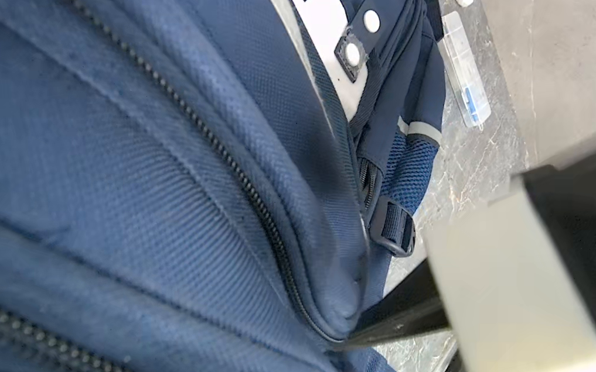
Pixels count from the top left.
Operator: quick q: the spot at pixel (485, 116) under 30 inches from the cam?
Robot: Yes.
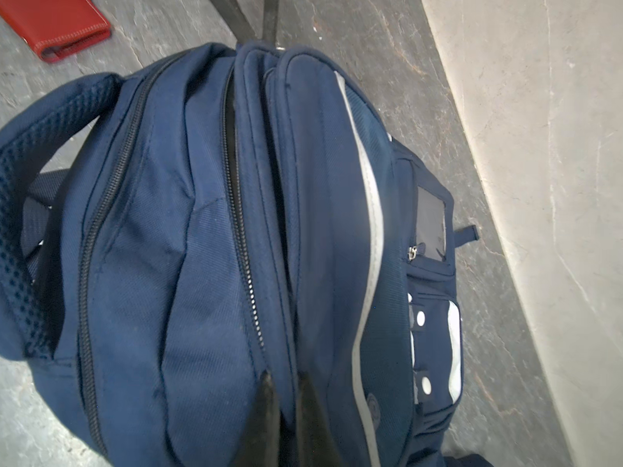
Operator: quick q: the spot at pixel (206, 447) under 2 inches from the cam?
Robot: No.
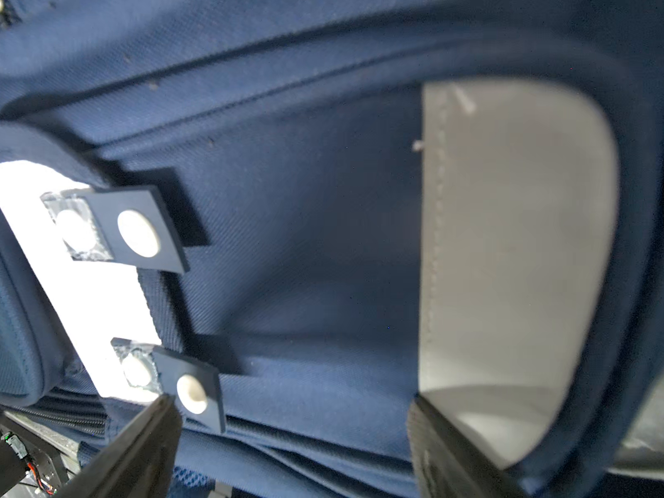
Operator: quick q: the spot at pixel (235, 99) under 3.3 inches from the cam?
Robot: Yes.
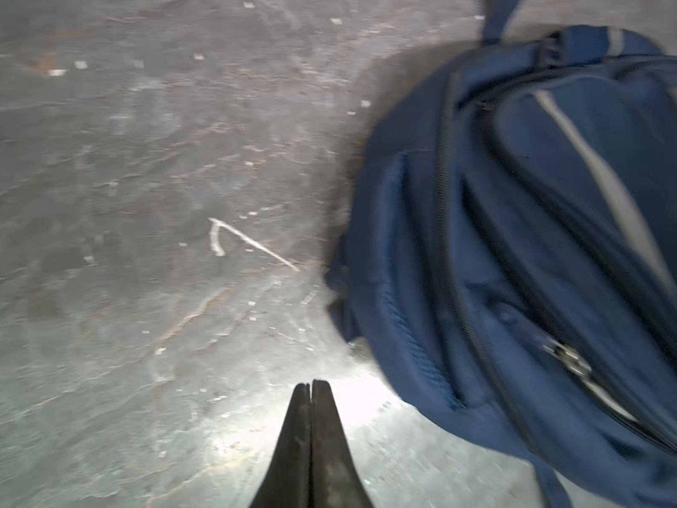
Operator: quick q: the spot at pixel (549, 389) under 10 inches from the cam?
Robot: Yes.
